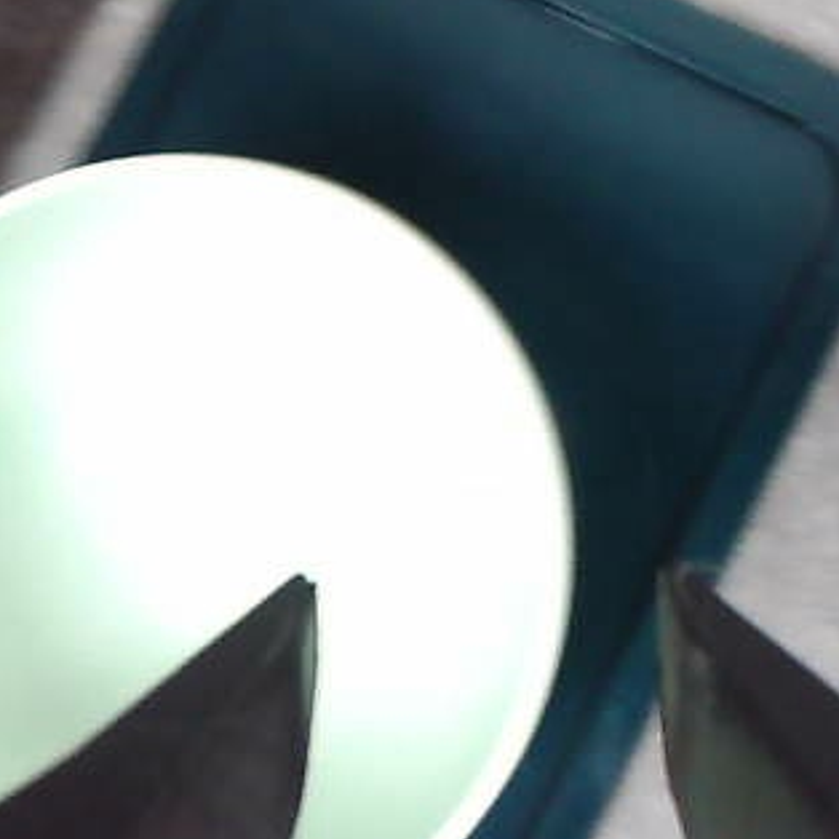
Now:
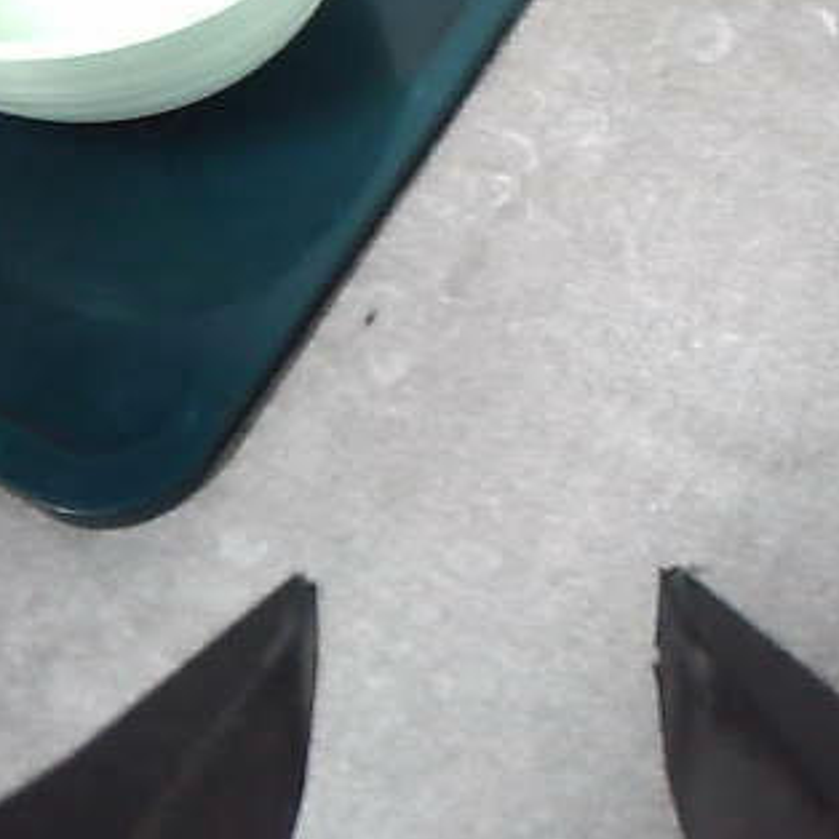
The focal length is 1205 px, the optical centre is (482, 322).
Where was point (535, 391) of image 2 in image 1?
out of view
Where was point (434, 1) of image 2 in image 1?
[620, 552]
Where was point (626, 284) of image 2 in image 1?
out of view
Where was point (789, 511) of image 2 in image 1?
out of view
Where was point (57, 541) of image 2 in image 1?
out of view
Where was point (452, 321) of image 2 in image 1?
out of view
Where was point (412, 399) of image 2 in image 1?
out of view
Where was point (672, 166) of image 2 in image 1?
out of view
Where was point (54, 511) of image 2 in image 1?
out of view
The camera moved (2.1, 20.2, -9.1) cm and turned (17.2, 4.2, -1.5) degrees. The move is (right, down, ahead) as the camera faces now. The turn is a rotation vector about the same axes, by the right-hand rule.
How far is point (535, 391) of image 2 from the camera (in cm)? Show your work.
Match in image 1: out of view, so can't triangulate
Depth ≈ 27.1 cm
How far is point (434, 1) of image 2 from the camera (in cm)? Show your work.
Match in image 1: (620, 552)
Lens distortion: small
Without the rotation = (620, 552) rotated by (-17.2, -4.2, 1.5) degrees = (529, 963)
Parallax in y = 963 − 1 = 962 px
Pixels from centre = 963 − 322 = 641 px
Depth = (focal length × move down − pixels from centre × move ahead) / parallax = (1205 × 20.2 − 641 × (-9.1)) / 962 = (24341 − (-5833.1)) / 962 = 30174.1 / 962 = 31.4 cm
